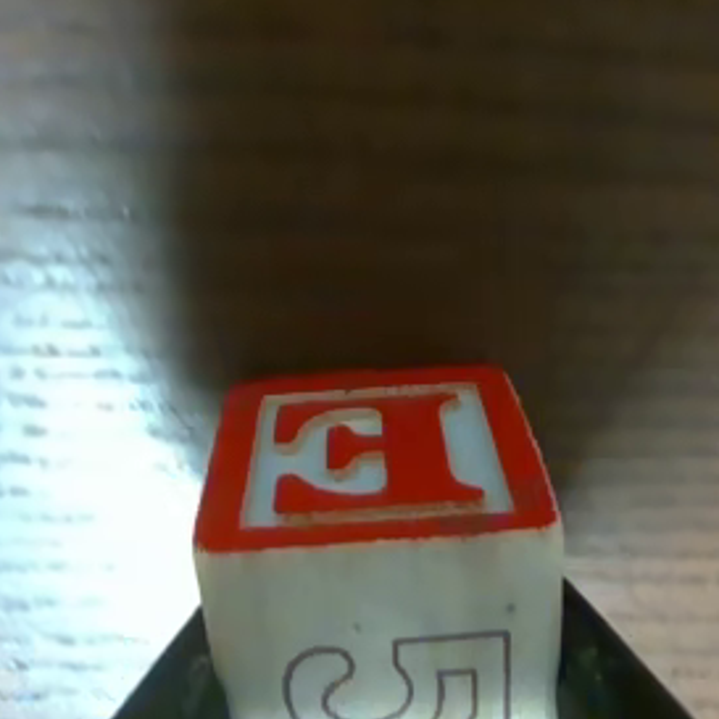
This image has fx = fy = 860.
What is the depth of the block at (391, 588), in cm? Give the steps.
Actual size ≈ 3.0 cm
Endpoints: (203, 599), (560, 579)
Size in pixels = √((560 − 203)² + (599 − 579)²) = 358 px
Depth = focal length × actual size ÷ size in pixels = 860 × 3.0 ÷ 358 = 7.2 cm
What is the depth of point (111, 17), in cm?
7.8
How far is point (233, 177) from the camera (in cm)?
8.5
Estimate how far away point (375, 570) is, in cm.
7.1
